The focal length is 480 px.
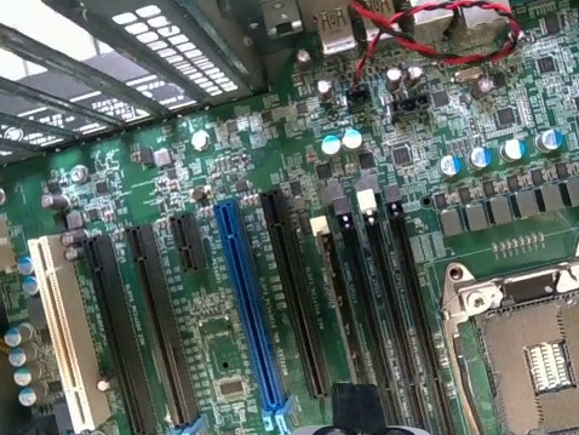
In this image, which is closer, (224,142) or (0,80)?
(0,80)

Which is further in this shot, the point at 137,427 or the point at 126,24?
the point at 137,427

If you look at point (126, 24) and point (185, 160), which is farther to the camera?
point (185, 160)

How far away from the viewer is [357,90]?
0.609 feet

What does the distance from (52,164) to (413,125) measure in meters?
0.164

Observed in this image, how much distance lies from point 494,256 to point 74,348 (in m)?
0.184

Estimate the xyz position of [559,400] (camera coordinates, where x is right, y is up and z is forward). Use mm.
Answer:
(113, -77, 192)

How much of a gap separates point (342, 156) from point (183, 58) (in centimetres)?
8.1

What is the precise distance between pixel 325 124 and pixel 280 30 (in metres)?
0.043

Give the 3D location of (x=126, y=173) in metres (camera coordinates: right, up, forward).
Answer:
(-0.073, 0.020, 0.220)

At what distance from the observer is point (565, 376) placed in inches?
7.59

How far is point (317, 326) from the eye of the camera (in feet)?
0.682

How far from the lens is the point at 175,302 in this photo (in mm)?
218

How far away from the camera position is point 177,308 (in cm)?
21.7

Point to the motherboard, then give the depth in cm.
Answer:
(292, 200), 20.9 cm

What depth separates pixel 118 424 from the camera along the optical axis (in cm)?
22.2

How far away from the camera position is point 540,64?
7.55 inches

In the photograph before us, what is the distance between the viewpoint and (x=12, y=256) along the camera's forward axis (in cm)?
22.5
